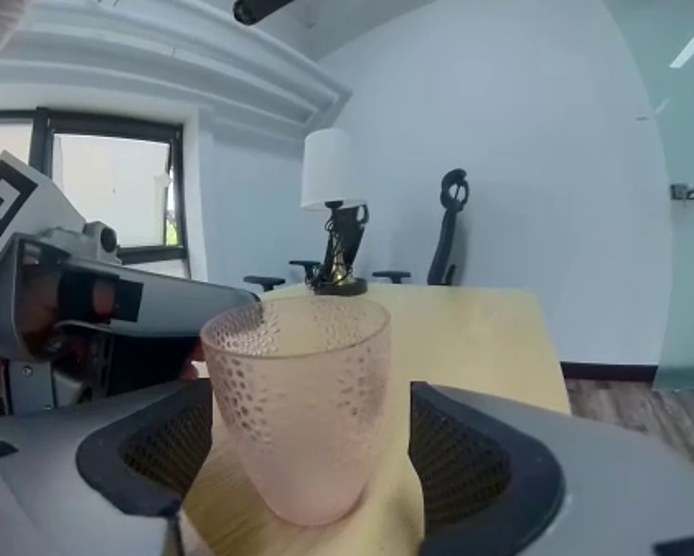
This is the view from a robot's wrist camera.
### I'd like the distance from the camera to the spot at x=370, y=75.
1.55 meters

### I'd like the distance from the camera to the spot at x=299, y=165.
1.91 meters

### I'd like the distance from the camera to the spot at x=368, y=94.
1.59 meters

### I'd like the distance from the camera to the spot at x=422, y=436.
0.08 meters

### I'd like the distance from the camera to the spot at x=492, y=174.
1.29 meters

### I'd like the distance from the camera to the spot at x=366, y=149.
1.68 meters

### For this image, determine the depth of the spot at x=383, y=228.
1.72 meters

